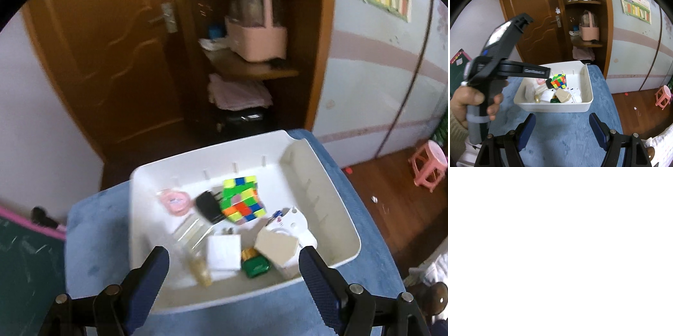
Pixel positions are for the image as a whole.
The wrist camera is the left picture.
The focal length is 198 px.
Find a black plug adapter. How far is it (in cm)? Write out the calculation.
Pixel: (207, 206)
Opposite edges: (201, 193), (216, 223)
Apparent size = sqrt((216 - 201)^2 + (223 - 193)^2) = 34 px
Actual size ≈ 6.0 cm
Depth = focal length * actual size / apparent size = 198 * 6.0 / 34 = 34.9 cm
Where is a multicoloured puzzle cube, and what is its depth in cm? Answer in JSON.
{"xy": [243, 200], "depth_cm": 29.1}
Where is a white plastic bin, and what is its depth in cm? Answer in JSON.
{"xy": [334, 213], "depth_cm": 27.5}
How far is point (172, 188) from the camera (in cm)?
38.2
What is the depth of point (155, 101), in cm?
106.3
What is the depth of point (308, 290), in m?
0.270
